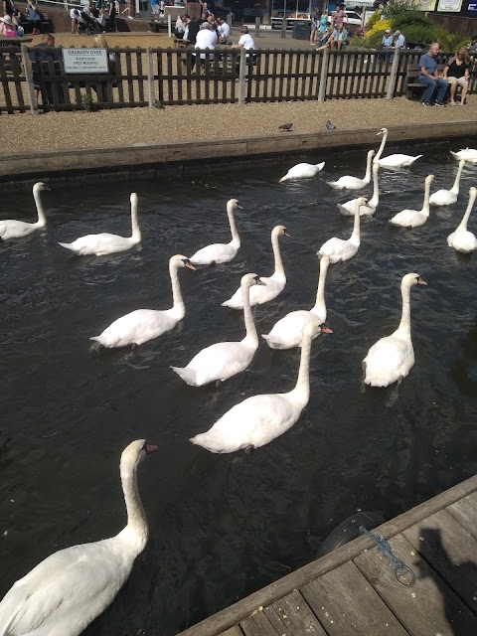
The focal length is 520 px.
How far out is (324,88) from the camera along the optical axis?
18141 mm

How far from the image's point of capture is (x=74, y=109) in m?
15.0

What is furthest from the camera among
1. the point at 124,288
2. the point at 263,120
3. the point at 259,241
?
the point at 263,120

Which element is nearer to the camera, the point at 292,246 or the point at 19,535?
the point at 19,535

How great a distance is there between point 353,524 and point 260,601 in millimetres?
1165

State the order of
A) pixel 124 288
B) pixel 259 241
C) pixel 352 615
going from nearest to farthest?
pixel 352 615, pixel 124 288, pixel 259 241

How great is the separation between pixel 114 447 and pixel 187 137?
10445 millimetres

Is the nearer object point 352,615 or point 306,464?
point 352,615

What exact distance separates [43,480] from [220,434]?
1761 mm

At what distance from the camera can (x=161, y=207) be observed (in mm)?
11781

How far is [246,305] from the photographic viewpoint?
21.8 feet

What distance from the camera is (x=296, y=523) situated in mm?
4668

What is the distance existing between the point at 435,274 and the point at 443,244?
4.99 ft

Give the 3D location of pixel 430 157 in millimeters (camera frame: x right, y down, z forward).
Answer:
(6043, -5044, 16219)

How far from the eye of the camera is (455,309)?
8.05m

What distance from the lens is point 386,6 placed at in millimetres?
36156

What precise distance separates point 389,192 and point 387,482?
9767mm

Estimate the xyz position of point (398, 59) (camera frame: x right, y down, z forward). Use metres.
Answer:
(5.96, -9.61, 19.16)

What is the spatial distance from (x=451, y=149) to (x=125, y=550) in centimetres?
1690

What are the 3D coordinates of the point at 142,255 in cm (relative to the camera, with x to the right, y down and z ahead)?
(-177, -114, 950)

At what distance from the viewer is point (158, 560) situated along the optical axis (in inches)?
170

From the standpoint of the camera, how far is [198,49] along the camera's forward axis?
16047 mm
